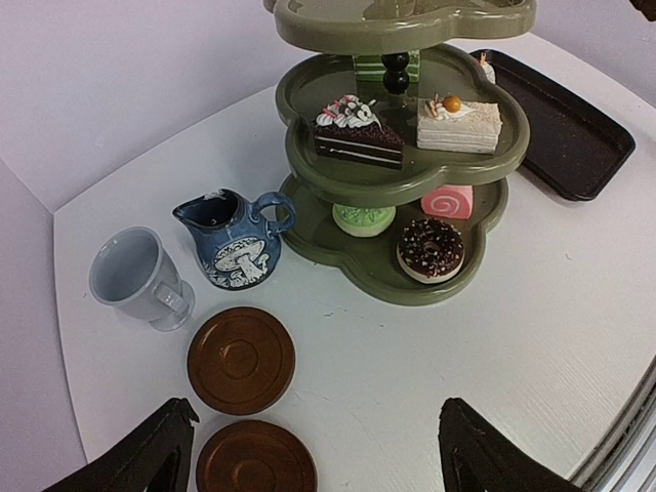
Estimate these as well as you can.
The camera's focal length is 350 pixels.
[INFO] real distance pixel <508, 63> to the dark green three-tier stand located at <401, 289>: 514 millimetres
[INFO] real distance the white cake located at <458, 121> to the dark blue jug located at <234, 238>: 223 millimetres
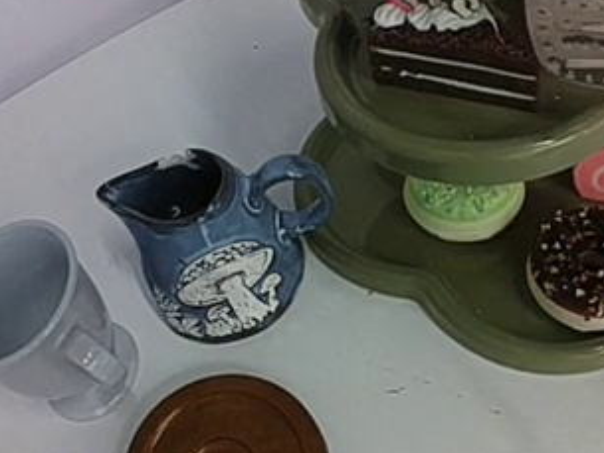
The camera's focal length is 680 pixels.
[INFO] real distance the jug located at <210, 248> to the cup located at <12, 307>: 120 millimetres
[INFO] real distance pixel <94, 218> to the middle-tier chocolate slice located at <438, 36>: 300 millimetres
